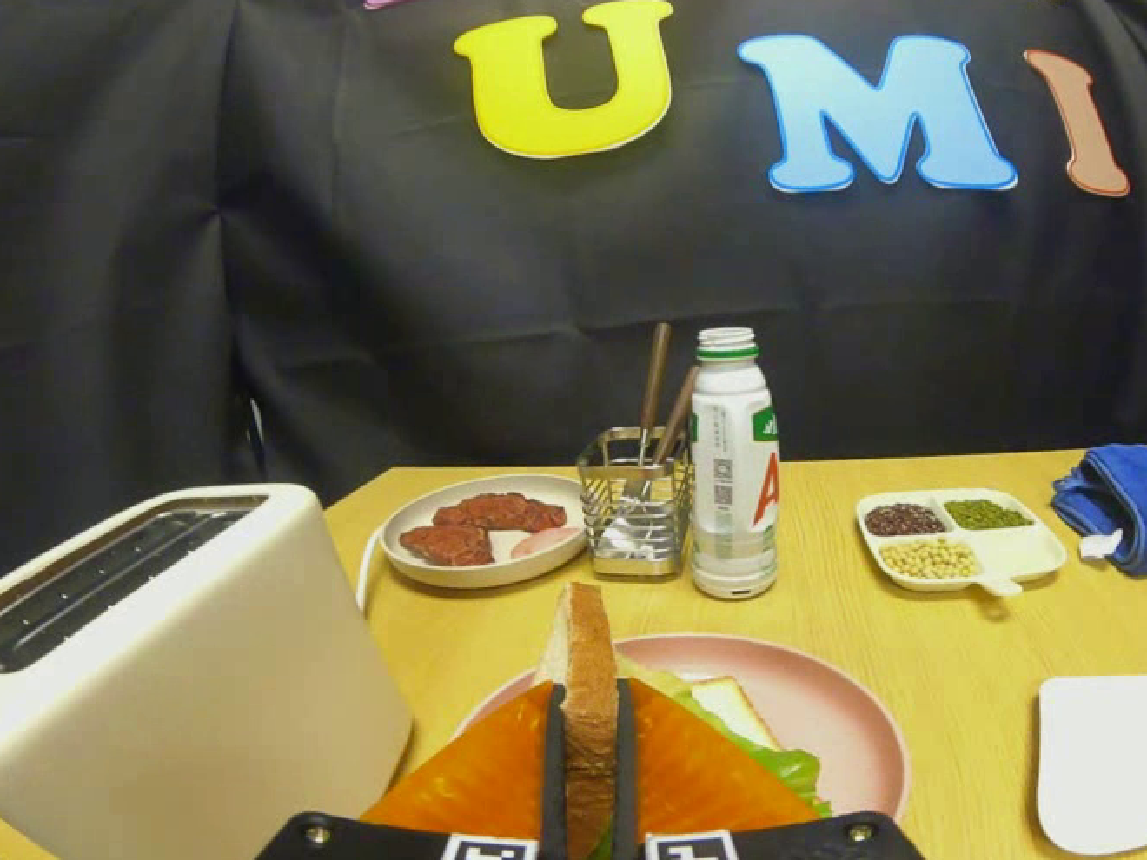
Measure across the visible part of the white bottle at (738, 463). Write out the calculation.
Actual size ≈ 5.7 cm
Opposite edges: (692, 463), (779, 463)
Apparent size = 779 − 692 = 87 px
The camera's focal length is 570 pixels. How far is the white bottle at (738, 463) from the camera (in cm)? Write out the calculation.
Depth = focal length × actual size ÷ apparent size = 570 × 5.7 ÷ 87 = 37.3 cm
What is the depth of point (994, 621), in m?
0.298
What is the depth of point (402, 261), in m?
0.741
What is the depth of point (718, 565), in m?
0.389
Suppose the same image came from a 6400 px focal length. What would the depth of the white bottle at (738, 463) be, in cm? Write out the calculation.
Depth = focal length × actual size ÷ apparent size = 6400 × 5.7 ÷ 87 = 419.3 cm
